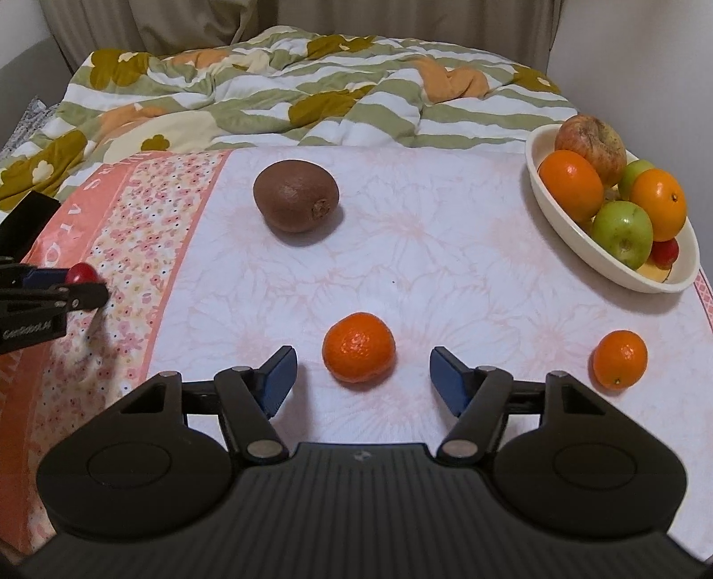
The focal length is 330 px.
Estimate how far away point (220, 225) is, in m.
0.229
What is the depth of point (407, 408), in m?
0.161
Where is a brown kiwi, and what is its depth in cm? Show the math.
Location: (296, 196)
Edge pixels: (262, 214), (331, 176)
Span in pixels = √((331 - 262)² + (214 - 176)²) = 79 px
Real span ≈ 5.2 cm
Distance = focal length · real span / span in pixels = 330 · 5.2 / 79 = 21.7 cm
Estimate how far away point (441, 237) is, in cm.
22.4
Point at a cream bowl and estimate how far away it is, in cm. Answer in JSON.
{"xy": [574, 247], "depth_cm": 20.1}
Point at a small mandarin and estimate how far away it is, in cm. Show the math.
Location: (359, 353)
Edge pixels: (321, 354), (395, 343)
Span in pixels = √((395 - 321)² + (354 - 343)²) = 75 px
Real span ≈ 3.5 cm
Distance = focal length · real span / span in pixels = 330 · 3.5 / 75 = 15.4 cm
